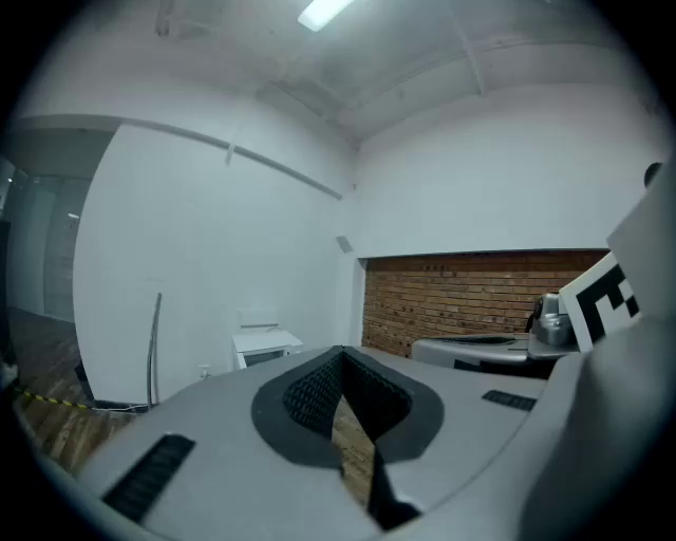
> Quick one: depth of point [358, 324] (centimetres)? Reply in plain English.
From the look of it, point [358, 324] is 176.6 centimetres from the camera.
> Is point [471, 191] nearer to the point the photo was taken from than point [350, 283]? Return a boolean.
True
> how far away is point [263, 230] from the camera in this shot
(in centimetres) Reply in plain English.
Point [263, 230] appears at a camera distance of 119.5 centimetres.
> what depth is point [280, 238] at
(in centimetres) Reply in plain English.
From the look of it, point [280, 238] is 129.8 centimetres from the camera.
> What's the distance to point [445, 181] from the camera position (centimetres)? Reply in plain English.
Along the camera's viewing axis, point [445, 181] is 114.0 centimetres out.
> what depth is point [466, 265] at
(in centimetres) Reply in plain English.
The range from the camera to point [466, 265] is 111.7 centimetres.
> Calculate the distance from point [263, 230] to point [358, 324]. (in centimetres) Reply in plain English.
Going straight from point [263, 230] to point [358, 324] covers 138.6 centimetres.
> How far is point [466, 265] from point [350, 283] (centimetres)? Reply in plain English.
Straight-line distance, point [466, 265] to point [350, 283]: 112.4 centimetres.
